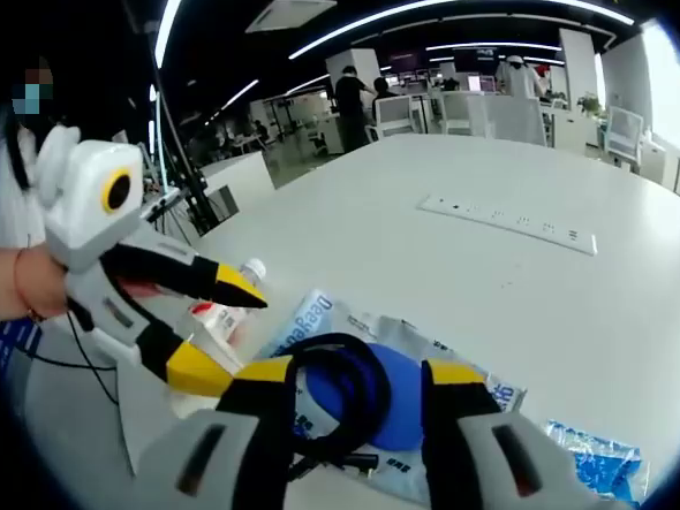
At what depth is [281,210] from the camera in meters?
0.533

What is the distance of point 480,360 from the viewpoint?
0.160m

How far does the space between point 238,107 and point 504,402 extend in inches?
237.11

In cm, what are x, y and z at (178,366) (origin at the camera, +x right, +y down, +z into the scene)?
(-8.5, 5.7, 9.5)

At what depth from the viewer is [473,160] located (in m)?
0.509

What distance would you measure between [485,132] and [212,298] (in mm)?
1323

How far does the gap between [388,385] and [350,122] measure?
350.8cm

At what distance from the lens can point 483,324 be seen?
18.6 cm

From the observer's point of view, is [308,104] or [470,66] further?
[308,104]

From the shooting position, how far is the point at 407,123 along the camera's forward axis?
2.449m

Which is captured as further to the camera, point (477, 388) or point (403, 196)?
point (403, 196)

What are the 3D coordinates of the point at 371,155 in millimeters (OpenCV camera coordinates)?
(98, -317, 723)

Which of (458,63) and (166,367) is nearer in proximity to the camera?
(166,367)

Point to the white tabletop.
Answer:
(575,310)

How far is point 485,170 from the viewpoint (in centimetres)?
44.7

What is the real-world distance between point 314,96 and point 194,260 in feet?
18.303

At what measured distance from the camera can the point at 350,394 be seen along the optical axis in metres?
0.157

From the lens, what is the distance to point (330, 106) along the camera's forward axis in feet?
14.725
